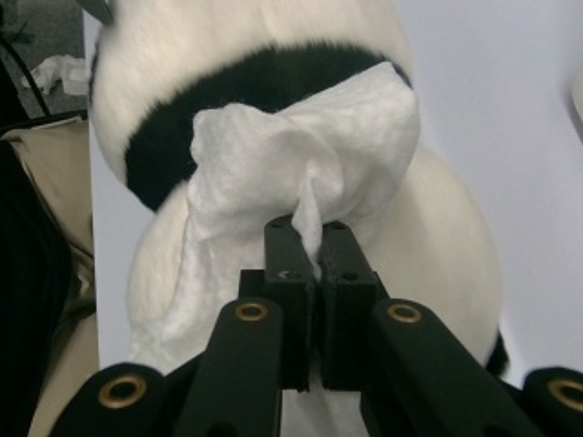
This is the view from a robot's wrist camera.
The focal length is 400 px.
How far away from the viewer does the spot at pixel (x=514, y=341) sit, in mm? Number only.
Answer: 212
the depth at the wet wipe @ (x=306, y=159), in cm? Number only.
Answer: 9.5
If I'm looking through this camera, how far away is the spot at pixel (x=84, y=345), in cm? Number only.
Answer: 32.0
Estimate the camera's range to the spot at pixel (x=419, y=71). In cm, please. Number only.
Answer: 27.9
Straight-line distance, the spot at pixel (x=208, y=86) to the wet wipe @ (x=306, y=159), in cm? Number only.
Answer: 6.1
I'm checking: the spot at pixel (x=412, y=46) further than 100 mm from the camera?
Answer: yes
